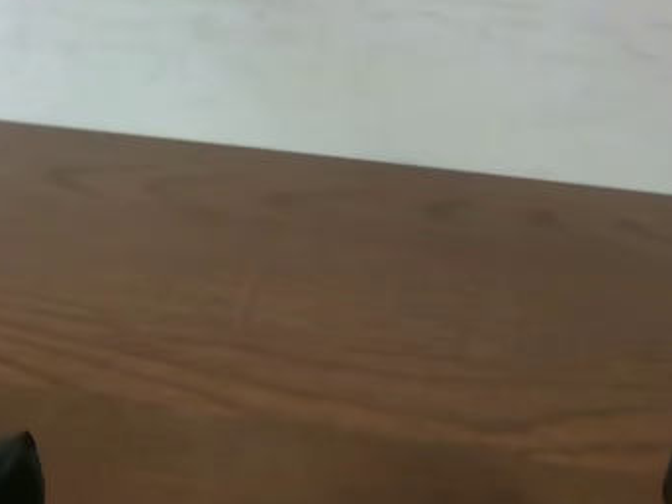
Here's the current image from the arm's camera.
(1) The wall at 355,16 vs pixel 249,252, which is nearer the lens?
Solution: Should be pixel 249,252.
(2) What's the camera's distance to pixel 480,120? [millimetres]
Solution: Looks like 576mm.
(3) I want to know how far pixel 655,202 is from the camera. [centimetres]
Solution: About 57.1cm from the camera.
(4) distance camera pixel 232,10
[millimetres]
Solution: Somewhere near 562mm.
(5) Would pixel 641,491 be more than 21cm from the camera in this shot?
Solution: Yes.
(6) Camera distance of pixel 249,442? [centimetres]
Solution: I'd estimate 31.2cm.
